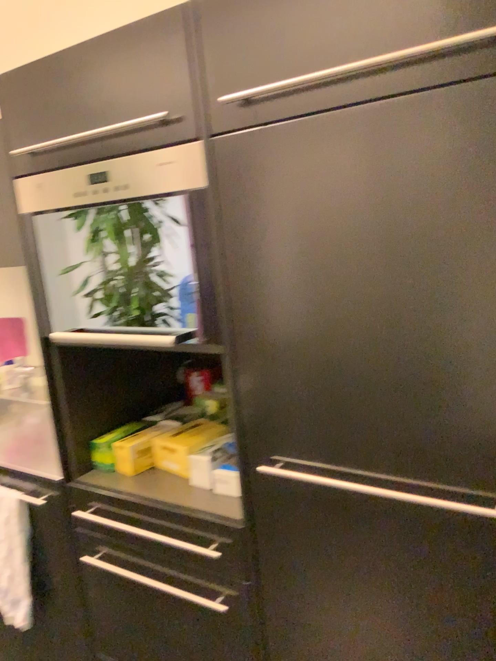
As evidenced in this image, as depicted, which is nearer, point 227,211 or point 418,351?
point 418,351

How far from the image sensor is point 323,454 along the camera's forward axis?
100 cm

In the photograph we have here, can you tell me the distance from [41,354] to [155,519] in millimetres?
1190

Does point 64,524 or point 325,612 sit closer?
point 325,612

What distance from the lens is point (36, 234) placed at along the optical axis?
52.8 inches

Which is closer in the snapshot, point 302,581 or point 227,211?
point 227,211

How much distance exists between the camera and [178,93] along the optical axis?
0.99 meters

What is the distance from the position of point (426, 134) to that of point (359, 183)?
0.39ft

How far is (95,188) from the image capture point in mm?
1191

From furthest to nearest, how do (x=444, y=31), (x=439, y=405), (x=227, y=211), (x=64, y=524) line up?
1. (x=64, y=524)
2. (x=227, y=211)
3. (x=439, y=405)
4. (x=444, y=31)

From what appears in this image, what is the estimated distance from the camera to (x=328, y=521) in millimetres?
1008

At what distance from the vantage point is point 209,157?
0.98m

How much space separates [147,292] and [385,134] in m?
0.58

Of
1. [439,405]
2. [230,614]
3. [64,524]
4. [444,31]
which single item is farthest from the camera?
[64,524]

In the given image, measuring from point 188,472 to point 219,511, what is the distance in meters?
0.21

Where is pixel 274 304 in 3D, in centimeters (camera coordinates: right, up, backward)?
(5, 3, -97)

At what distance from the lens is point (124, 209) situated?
117cm

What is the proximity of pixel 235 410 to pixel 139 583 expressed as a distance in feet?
2.04

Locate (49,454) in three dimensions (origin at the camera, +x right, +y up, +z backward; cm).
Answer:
(-60, -40, -166)

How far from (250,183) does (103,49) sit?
1.39 feet

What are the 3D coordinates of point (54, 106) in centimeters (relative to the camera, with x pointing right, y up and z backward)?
(-42, 47, -119)

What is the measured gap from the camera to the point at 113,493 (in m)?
1.38

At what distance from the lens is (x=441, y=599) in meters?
0.92
